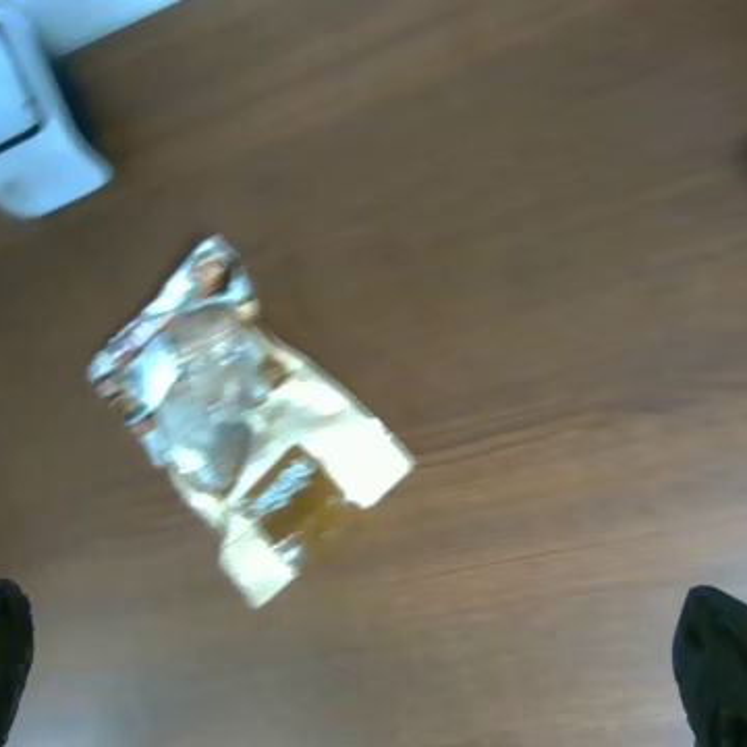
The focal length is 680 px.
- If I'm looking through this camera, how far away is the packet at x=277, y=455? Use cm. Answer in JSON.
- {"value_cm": 46.1}
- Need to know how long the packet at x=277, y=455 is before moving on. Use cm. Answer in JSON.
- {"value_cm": 21.9}
